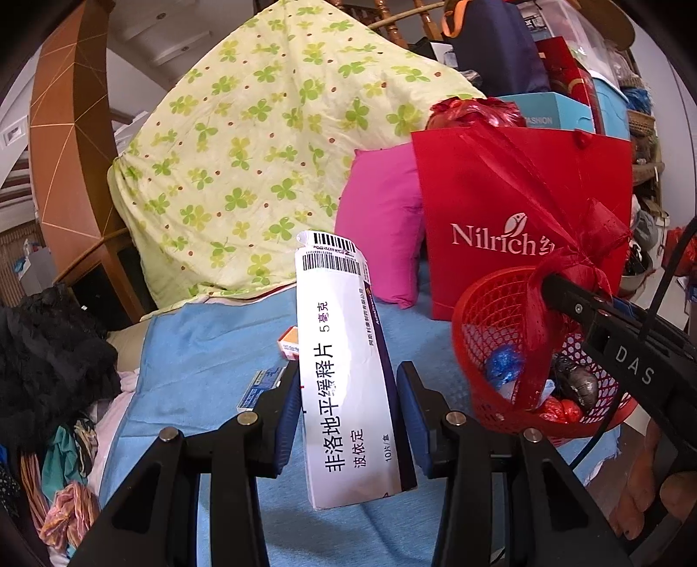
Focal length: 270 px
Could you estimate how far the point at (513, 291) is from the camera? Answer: 12.0 in.
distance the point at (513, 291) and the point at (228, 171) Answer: 41.4 in.
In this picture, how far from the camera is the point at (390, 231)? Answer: 20.4 in.
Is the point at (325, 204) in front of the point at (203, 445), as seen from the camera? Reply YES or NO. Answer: NO.
